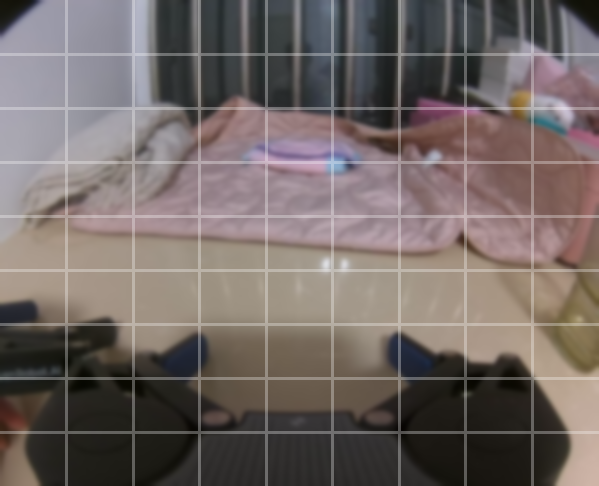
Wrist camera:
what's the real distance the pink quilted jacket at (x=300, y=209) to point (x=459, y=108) 0.400 m
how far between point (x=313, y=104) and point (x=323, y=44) 0.183 m
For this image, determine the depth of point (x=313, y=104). 0.657 m
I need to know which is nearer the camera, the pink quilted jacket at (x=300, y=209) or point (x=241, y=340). point (x=241, y=340)
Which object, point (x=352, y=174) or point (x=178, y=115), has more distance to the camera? point (x=178, y=115)
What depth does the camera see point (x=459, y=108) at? 0.395 m
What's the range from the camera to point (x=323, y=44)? 0.555 m
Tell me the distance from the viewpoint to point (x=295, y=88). 0.599 m
